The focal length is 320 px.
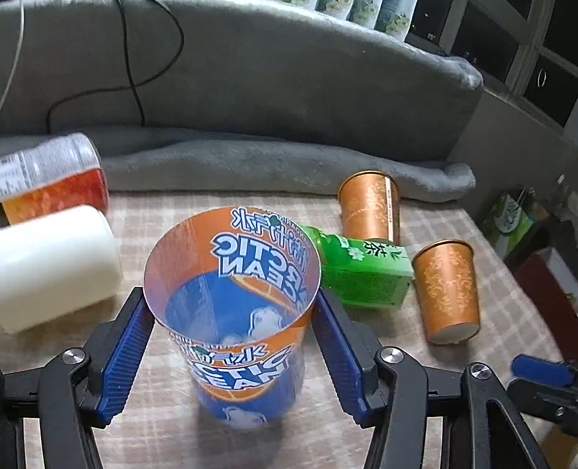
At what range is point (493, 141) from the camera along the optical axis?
1.697ft

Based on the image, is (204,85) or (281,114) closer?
(204,85)

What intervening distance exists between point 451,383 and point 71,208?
0.771ft

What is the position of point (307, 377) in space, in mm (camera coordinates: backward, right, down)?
(-226, 17, 108)

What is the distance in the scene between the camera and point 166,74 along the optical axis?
272mm

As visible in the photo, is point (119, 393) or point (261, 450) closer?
point (119, 393)

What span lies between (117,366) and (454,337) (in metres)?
0.29

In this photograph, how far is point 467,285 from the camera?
26.2cm

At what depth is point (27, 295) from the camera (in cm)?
14.3

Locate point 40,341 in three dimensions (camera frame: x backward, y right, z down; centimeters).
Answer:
(-17.0, -17.3, 8.3)

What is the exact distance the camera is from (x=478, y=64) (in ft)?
4.22

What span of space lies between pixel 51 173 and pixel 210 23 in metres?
0.20

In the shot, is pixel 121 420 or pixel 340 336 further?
pixel 121 420

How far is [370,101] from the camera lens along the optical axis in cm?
37.7

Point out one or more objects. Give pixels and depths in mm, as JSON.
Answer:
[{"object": "Arctic Ocean cup", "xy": [234, 307], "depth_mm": 154}, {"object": "rolled grey blanket", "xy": [240, 161], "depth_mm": 330}]

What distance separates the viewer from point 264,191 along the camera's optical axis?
1.187 feet

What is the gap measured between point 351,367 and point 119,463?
0.546 ft

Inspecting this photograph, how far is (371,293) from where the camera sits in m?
0.25
